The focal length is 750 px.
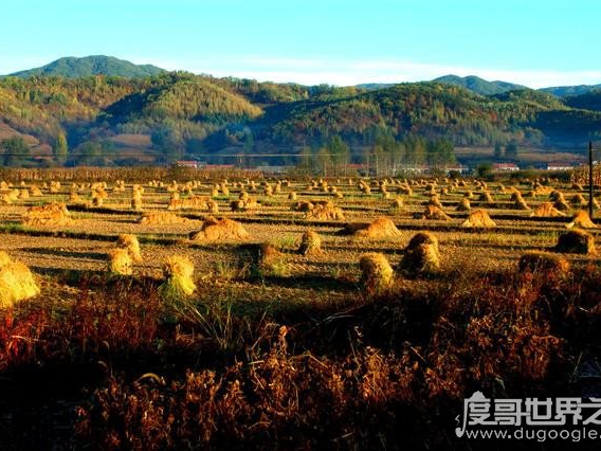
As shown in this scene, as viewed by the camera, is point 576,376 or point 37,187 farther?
point 37,187

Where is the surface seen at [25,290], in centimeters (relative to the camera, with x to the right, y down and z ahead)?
(-405, 96, 1107)

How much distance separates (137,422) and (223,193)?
40.6m

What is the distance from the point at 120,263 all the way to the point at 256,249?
4064 millimetres

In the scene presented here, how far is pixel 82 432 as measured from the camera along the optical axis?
5806 millimetres

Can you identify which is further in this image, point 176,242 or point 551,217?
point 551,217

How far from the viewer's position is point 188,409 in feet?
19.5

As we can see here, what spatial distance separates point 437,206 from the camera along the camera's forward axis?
1114 inches

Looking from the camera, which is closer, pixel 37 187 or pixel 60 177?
pixel 37 187

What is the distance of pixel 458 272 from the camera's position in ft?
32.0

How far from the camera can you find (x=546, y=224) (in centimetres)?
2336

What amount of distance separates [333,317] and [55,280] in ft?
21.4

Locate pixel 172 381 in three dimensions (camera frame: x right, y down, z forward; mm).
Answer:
(-1060, 1297, 6223)

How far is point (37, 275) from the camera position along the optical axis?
515 inches

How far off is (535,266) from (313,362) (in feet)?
17.2

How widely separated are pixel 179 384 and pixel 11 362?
1.97m

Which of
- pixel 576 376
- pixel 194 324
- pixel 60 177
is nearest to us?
pixel 576 376

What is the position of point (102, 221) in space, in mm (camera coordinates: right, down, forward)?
(-6849, -128, 25881)

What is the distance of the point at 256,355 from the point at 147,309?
2357 millimetres

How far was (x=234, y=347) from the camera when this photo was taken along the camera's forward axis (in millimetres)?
7526

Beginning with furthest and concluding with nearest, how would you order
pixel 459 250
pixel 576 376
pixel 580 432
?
1. pixel 459 250
2. pixel 576 376
3. pixel 580 432

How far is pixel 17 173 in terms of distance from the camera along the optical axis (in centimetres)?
7239

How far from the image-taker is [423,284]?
11.8m
